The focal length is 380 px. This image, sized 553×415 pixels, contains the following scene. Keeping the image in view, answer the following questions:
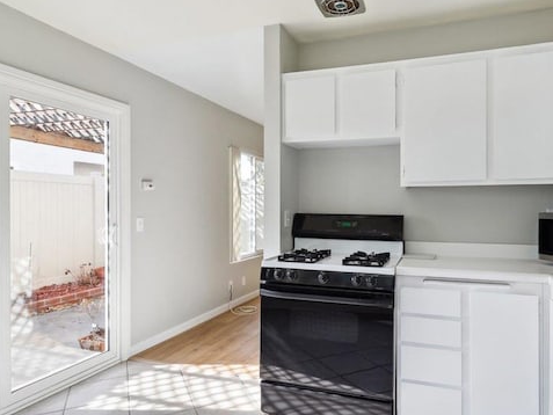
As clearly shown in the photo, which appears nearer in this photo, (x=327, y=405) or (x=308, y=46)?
(x=327, y=405)

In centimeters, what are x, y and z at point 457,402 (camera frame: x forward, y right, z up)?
(189, 95, -103)

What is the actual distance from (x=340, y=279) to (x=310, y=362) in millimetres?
508

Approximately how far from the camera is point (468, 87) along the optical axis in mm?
2133

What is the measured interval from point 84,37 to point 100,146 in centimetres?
79

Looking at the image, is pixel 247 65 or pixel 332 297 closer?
pixel 332 297

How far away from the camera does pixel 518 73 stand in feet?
6.65

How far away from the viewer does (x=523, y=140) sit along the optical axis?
6.65 feet

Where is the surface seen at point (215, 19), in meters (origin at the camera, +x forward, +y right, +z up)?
(2.54, -0.39, 1.21)

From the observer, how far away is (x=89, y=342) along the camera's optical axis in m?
3.09

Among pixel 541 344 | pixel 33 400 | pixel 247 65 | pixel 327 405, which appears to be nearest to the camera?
pixel 541 344

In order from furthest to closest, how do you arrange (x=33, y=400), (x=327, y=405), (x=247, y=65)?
1. (x=247, y=65)
2. (x=33, y=400)
3. (x=327, y=405)

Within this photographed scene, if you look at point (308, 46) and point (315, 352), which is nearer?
point (315, 352)

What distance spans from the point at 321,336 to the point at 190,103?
2.99m

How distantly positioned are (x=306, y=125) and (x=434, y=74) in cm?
84

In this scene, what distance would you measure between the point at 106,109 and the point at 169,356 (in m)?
2.09

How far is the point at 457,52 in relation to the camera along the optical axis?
2.46 metres

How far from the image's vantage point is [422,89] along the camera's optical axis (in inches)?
88.1

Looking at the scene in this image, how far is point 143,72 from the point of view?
355 cm

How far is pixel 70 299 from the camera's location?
298 centimetres

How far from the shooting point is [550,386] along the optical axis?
172 centimetres

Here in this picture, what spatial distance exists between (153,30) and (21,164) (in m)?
1.23

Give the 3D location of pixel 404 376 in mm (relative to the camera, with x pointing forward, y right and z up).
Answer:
(1993, 697, -921)
